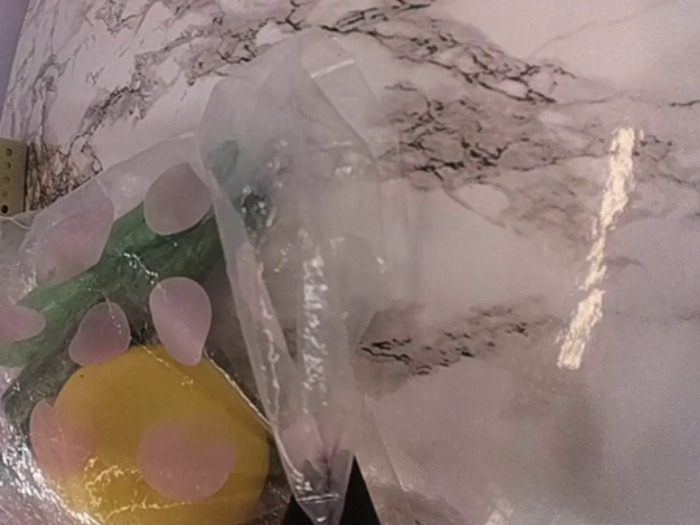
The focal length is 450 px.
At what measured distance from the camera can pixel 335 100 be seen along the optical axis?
131 mm

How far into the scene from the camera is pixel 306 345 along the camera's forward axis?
0.121 meters

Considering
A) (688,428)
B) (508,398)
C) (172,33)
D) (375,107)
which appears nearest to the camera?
(688,428)

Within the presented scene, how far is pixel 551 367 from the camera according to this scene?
9.7cm

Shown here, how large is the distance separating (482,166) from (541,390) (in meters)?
0.056

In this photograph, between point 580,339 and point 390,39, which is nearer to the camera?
point 580,339

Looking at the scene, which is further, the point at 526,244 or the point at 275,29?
the point at 275,29

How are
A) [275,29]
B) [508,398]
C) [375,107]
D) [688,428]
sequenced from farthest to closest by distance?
[275,29] > [375,107] > [508,398] > [688,428]

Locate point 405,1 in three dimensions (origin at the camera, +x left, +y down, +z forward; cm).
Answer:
(-1.8, -7.7, 11.8)

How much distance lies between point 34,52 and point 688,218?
597 millimetres

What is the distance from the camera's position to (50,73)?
0.338 metres

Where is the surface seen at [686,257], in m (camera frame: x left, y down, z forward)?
(-0.073, 0.000, 0.078)

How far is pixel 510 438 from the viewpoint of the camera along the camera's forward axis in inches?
4.00

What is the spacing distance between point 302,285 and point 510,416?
0.214ft

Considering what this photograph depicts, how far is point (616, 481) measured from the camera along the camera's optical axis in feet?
0.279

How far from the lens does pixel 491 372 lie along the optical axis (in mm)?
105

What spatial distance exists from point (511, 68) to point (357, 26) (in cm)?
5.4

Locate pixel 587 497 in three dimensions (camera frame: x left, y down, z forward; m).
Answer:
(-0.058, 0.057, 0.089)

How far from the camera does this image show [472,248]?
0.109 metres

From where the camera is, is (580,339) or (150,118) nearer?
(580,339)

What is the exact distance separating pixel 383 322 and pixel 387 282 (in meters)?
0.011

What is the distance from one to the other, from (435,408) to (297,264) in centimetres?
5.5

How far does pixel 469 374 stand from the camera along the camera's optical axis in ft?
0.358
